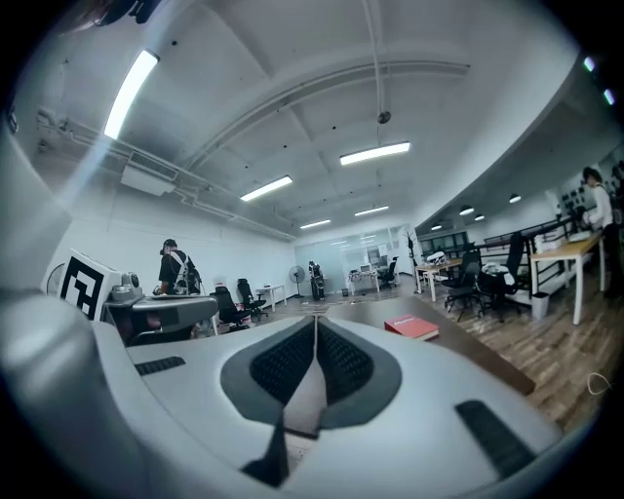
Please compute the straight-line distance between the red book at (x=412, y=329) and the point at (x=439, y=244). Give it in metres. ~6.18 metres
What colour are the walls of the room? The walls are white.
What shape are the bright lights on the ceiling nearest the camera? They are long, thin rectangles.
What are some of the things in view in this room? Desks, office chairs, ceiling lights, people, a red book
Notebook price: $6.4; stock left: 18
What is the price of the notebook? $6.4
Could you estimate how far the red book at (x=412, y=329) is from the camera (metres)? ~0.53 metres
